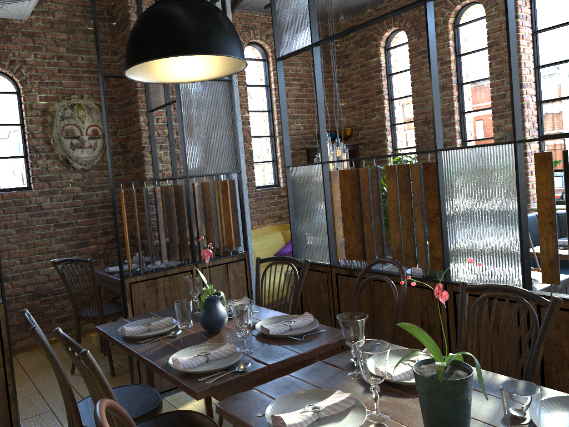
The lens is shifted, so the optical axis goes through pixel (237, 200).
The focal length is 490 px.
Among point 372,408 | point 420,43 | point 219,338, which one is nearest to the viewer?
point 372,408

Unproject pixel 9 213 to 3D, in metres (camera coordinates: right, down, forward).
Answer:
(-2.01, 0.11, 4.32)

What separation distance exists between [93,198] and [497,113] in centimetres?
410

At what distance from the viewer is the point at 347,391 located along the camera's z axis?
145 cm

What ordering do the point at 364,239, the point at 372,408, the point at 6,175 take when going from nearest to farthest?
the point at 372,408
the point at 364,239
the point at 6,175

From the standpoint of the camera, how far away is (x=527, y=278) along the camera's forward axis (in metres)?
1.92

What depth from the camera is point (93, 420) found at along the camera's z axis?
2013 millimetres

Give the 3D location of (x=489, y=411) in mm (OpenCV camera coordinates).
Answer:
(650, 544, 1263)

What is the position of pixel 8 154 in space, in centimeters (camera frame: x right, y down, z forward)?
(-208, -42, 443)

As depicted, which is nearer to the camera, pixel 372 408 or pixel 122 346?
pixel 372 408

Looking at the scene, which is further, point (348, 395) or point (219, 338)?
point (219, 338)

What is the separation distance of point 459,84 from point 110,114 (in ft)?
12.2

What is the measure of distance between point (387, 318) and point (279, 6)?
1919mm

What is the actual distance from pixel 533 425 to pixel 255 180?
495 cm

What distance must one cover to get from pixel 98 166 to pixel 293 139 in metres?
2.51

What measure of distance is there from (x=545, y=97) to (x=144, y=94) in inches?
154

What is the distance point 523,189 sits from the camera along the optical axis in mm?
1912

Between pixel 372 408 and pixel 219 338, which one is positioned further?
pixel 219 338

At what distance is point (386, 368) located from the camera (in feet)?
4.14

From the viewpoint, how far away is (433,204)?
7.34 ft

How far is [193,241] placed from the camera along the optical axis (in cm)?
333

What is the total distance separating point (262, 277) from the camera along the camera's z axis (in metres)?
2.82

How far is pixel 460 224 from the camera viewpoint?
2.15 metres
